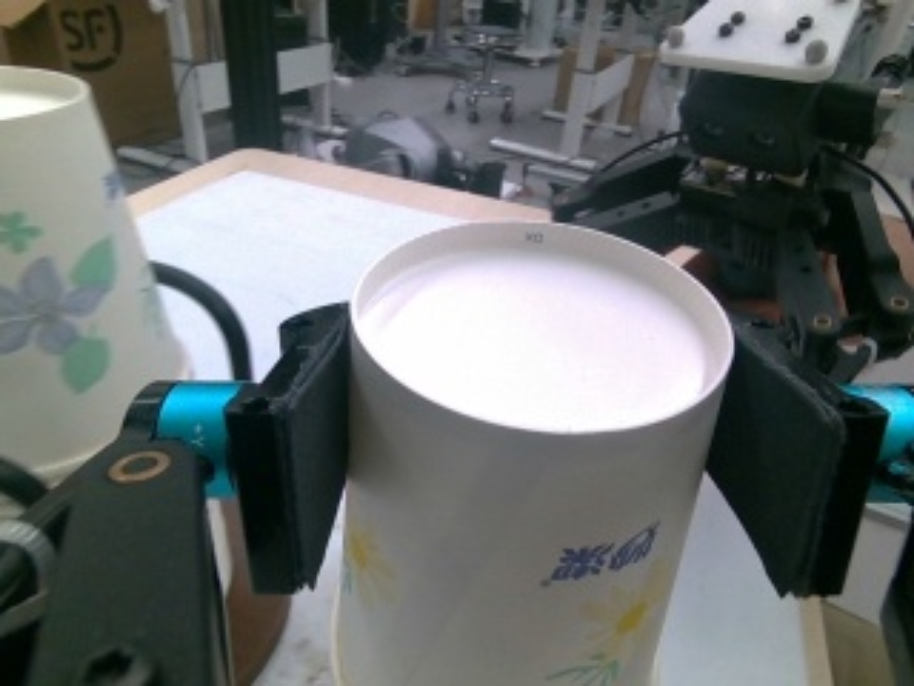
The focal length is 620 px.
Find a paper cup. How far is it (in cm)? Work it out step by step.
Position in the image: (541, 350)
Opposite edges: (353, 449), (701, 468)
Size in pixels = sqrt((701 - 353)^2 + (468 - 449)^2) = 349 px
Real size ≈ 4.9 cm
Depth = focal length * real size / size in pixels = 620 * 4.9 / 349 = 8.7 cm
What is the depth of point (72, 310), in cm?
14.1
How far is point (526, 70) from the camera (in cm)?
437.5
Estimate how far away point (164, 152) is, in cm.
227.9
